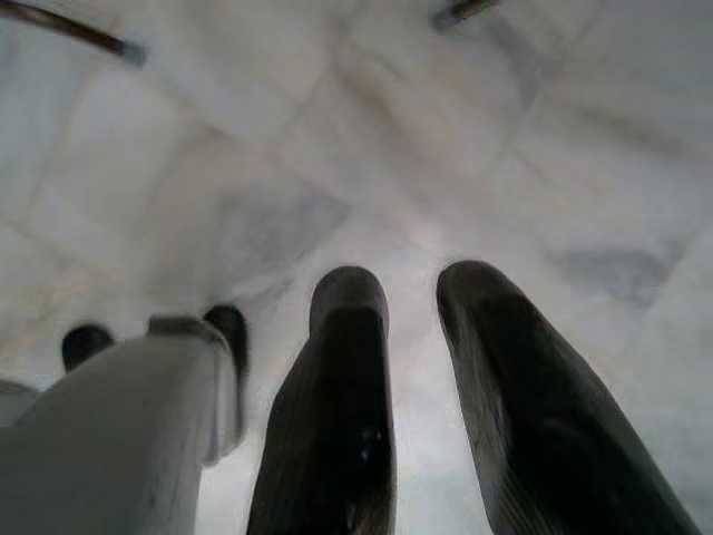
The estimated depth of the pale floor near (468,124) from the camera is 64.2 cm.
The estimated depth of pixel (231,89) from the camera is 61.9 cm.
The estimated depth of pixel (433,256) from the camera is 64.4 cm.
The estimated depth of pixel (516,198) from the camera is 65.0 cm.
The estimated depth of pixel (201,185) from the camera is 61.8 cm.
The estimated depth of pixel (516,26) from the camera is 64.5 cm.
